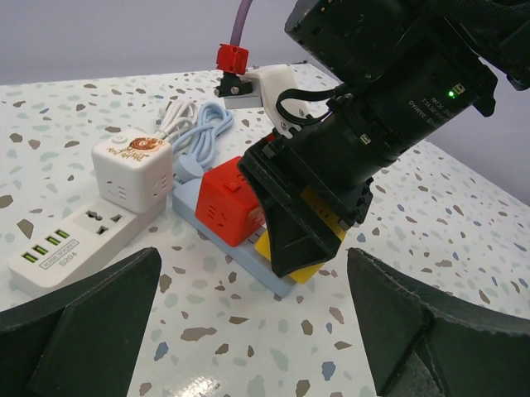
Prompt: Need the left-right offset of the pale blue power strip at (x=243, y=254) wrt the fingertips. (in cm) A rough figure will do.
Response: Left by 2 centimeters.

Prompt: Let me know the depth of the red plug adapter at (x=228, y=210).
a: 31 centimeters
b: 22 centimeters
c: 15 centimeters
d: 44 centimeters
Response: a

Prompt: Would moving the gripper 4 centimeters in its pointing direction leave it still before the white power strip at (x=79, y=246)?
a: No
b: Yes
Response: b

